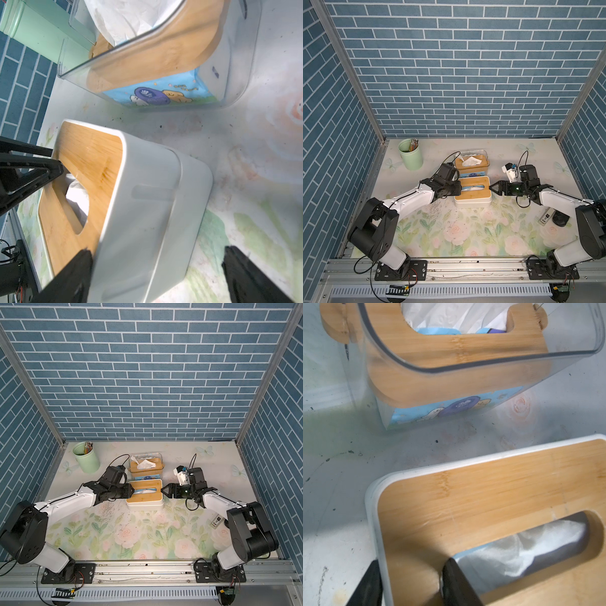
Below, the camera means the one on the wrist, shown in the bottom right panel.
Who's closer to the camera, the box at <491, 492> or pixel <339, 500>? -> The box at <491, 492>
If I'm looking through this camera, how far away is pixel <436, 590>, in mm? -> Approx. 75mm
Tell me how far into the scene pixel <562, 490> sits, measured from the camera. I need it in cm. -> Approx. 12.7cm
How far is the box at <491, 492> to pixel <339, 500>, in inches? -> Approx. 5.0in
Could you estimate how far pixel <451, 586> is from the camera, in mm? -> Approx. 72mm
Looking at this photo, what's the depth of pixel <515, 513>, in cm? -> Approx. 10.9cm
